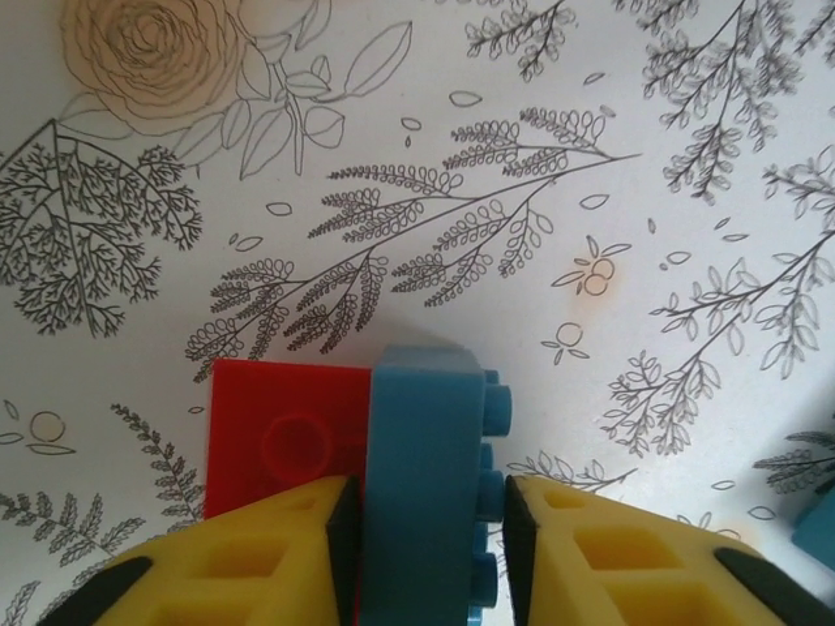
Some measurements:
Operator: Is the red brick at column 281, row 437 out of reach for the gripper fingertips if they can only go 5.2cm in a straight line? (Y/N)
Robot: N
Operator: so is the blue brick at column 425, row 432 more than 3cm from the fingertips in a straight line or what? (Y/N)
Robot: N
